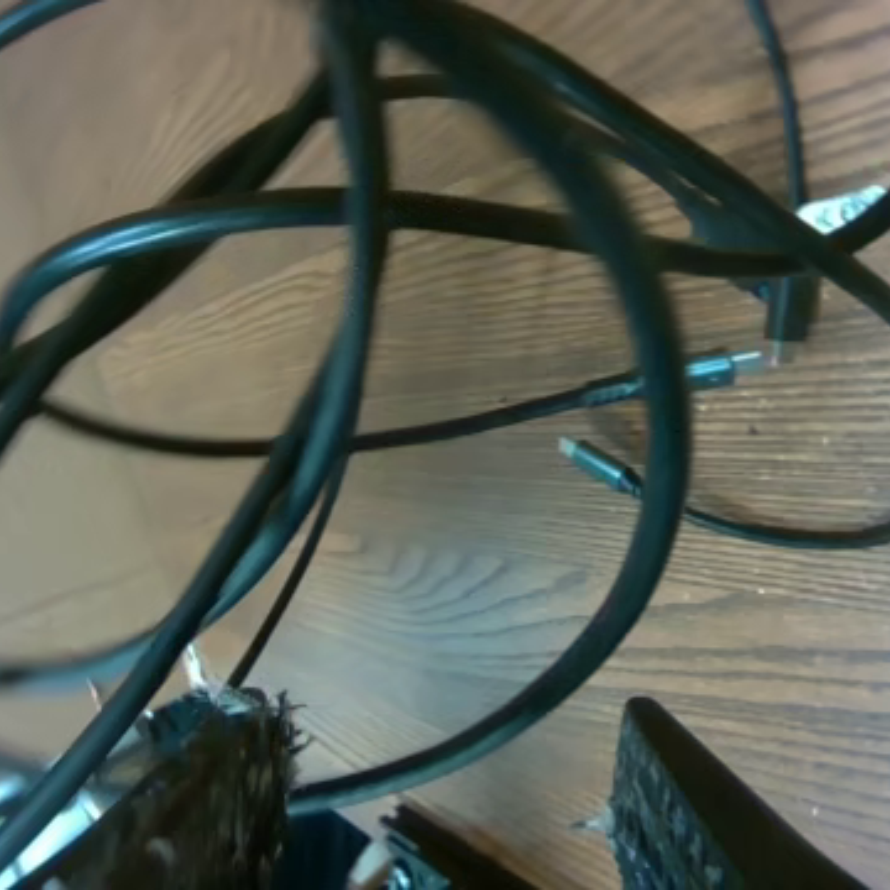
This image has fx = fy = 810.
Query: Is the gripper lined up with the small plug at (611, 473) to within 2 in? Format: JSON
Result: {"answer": false}
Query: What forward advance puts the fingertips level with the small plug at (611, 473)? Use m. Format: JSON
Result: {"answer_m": 0.197}
